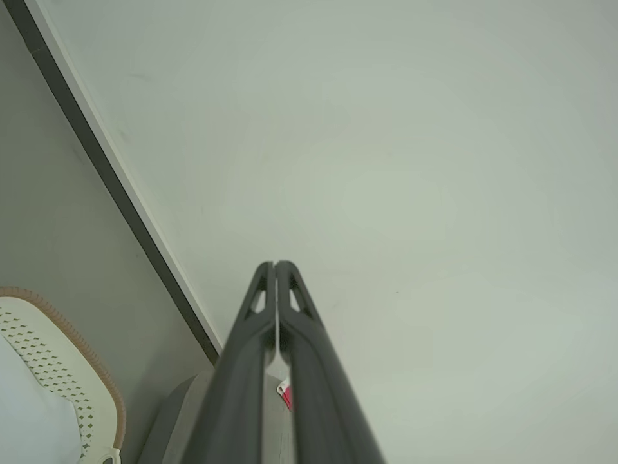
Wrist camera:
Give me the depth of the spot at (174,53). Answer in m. 0.544 metres
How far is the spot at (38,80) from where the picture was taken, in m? 0.536 metres
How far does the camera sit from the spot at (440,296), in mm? 822 millimetres
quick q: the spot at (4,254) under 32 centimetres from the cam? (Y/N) N
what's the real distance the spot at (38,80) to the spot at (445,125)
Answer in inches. 30.4 inches
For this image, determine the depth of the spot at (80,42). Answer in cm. 52.8 centimetres
